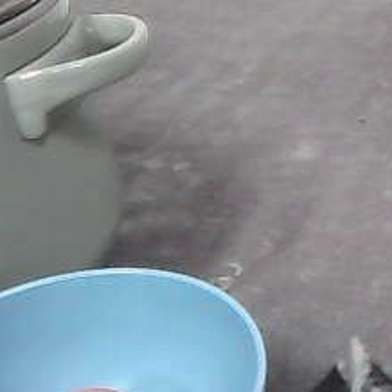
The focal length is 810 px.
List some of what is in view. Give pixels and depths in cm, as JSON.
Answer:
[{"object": "plate", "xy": [202, 340], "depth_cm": 28.9}]

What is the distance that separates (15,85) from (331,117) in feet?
0.91

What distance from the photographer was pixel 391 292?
0.36m

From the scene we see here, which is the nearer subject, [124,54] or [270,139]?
[124,54]

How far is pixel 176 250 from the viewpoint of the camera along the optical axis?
41.7cm

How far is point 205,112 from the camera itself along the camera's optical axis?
1.870 feet

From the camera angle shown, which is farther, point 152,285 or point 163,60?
point 163,60

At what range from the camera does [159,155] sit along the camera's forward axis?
51.8cm

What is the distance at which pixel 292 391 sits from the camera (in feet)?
1.03

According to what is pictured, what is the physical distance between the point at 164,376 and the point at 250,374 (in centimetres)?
5.5

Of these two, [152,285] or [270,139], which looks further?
[270,139]

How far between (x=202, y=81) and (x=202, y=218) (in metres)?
0.20

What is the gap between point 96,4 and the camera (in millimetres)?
835

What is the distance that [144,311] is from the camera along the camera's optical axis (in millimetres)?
300

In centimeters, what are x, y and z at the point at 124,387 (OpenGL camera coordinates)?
(-2.5, -7.0, -30.4)

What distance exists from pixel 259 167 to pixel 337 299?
14.2 centimetres

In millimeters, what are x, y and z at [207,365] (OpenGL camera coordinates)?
(4, -60, -287)

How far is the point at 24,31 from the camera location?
1.027 ft
